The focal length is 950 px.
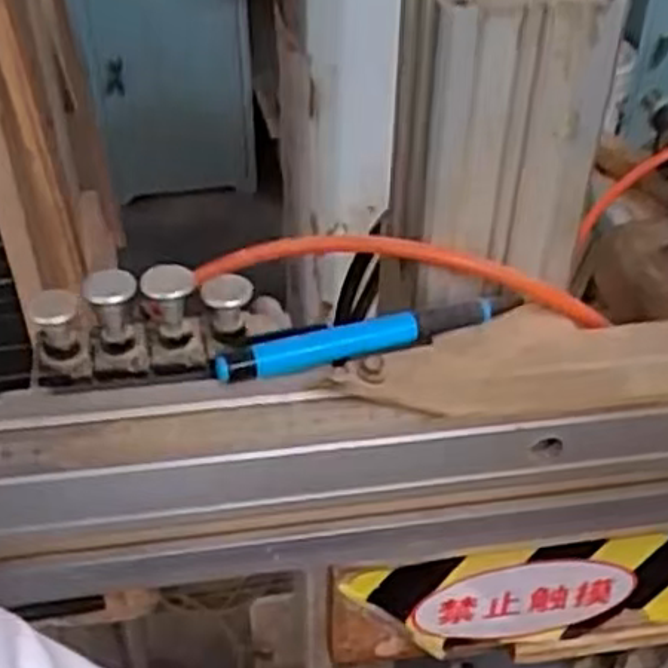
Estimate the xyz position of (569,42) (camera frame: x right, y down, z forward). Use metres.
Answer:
(0.079, -0.097, 0.332)

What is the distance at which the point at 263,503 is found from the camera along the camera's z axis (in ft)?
1.200

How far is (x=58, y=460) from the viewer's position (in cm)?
34.1

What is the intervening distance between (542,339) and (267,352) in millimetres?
110

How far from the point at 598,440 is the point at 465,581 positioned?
9.1 cm

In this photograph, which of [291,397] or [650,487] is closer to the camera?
[291,397]

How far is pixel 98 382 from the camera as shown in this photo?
36.0 centimetres

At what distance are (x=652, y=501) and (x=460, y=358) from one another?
0.112 m

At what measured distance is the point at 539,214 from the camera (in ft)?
1.239

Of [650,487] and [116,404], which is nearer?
[116,404]

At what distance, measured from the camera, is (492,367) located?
0.368 m

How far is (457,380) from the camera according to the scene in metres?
0.364

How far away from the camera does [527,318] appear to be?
1.279 ft

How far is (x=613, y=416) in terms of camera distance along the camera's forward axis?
1.193ft

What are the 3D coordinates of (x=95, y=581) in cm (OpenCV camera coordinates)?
(-9.7, 10.1, 37.7)

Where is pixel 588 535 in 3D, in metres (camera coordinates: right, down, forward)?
(0.113, 0.089, 0.410)

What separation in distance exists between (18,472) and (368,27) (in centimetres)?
99.4

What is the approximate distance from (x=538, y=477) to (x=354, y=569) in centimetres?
8.7

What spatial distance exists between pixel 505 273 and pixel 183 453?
14.3 cm

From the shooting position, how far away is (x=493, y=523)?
39.6 centimetres
